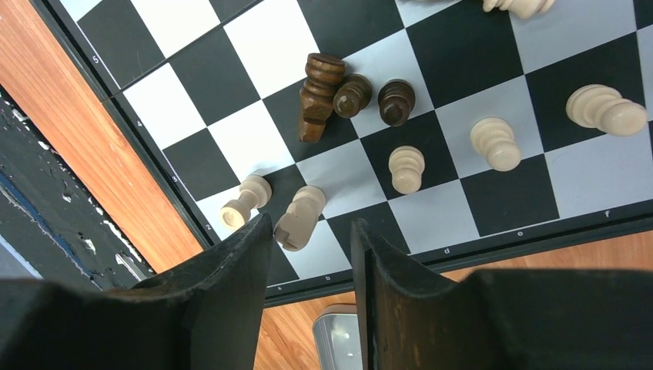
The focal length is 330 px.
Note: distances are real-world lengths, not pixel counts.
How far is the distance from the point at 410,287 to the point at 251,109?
0.122 metres

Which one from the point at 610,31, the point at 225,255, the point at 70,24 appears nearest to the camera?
the point at 225,255

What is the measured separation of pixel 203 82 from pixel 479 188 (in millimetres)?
141

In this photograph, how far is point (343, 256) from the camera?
190 mm

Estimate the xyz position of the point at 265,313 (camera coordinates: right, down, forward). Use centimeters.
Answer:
(-4.6, 10.2, 25.9)

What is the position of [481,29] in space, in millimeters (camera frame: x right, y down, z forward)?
(61, -59, 125)

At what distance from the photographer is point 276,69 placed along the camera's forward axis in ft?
0.493

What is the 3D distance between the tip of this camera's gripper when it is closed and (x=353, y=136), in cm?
4.5

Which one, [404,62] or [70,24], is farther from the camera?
[70,24]

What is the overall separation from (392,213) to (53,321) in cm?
15.1

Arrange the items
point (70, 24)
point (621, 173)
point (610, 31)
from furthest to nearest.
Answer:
point (70, 24)
point (621, 173)
point (610, 31)

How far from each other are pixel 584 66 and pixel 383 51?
0.075m

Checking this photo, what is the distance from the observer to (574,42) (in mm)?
121

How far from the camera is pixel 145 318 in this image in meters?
0.047

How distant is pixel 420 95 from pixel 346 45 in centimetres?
3.8

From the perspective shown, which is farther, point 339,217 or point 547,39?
point 339,217

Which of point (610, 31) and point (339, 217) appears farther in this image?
point (339, 217)

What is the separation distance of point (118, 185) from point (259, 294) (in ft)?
0.574

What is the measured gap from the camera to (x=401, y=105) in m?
0.120

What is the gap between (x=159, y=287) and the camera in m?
0.072

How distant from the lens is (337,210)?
17.7 cm

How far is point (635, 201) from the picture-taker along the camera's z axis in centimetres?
14.1

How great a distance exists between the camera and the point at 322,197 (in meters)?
0.171

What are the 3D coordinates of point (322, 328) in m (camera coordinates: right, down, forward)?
(-0.001, 0.105, 0.238)

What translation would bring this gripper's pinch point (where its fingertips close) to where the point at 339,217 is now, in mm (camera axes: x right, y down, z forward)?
(15, 1, 29)

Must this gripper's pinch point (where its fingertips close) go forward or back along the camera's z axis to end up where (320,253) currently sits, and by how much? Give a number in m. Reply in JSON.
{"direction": "forward", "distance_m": 0.044}

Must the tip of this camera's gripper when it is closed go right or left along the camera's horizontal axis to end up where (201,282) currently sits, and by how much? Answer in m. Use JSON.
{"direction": "left", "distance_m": 0.023}
